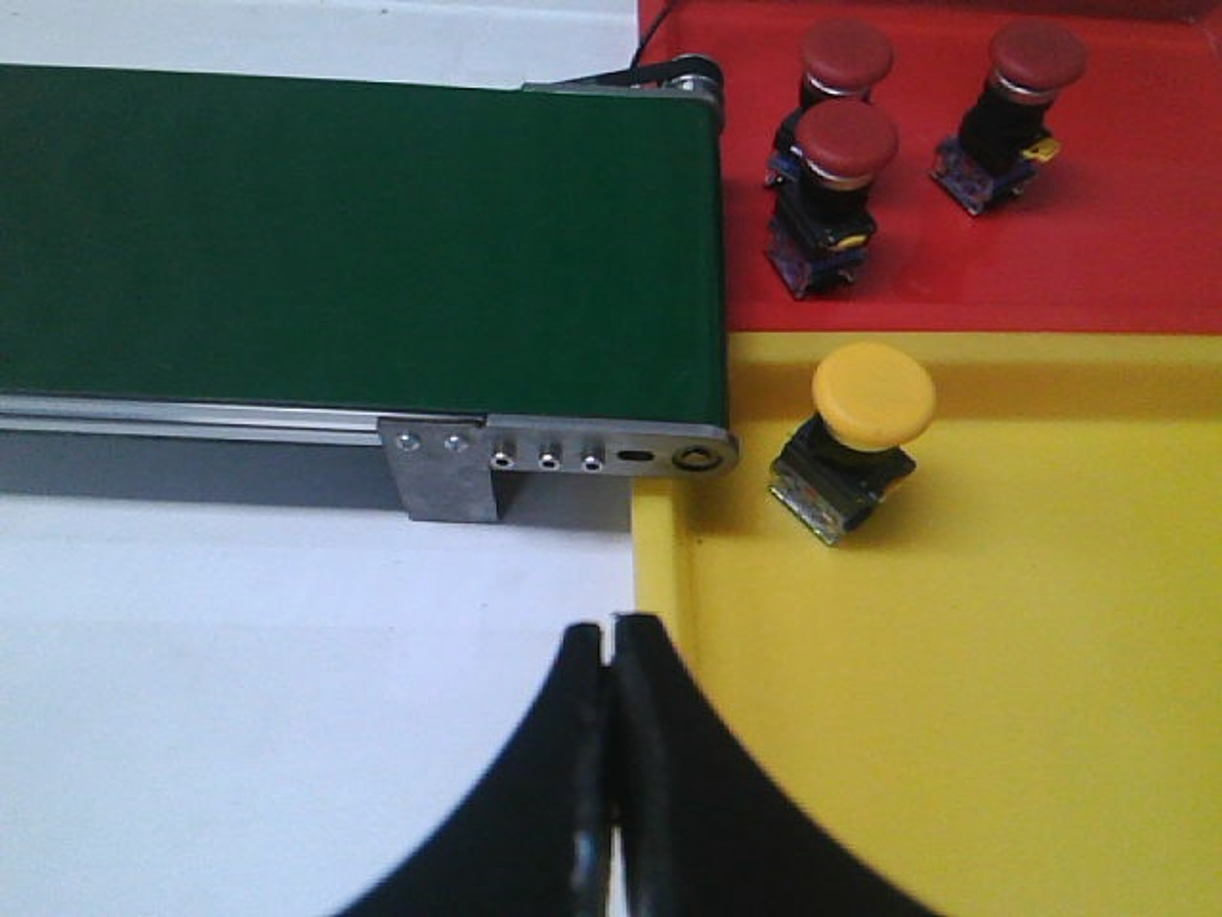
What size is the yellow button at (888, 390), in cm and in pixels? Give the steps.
Real size ≈ 3.7 cm
Opposite edges: (816, 409), (930, 380)
Apparent size = sqrt((930 - 816)^2 + (409 - 380)^2) = 118 px
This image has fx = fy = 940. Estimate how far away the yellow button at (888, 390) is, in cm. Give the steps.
Distance from the camera = focal length * real size / apparent size = 940 * 3.7 / 118 = 29.5 cm
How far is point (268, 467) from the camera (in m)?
0.362
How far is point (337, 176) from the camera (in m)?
0.341
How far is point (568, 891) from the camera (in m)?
0.063
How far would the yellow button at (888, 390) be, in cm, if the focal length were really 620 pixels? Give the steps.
Distance from the camera = focal length * real size / apparent size = 620 * 3.7 / 118 = 19.4 cm
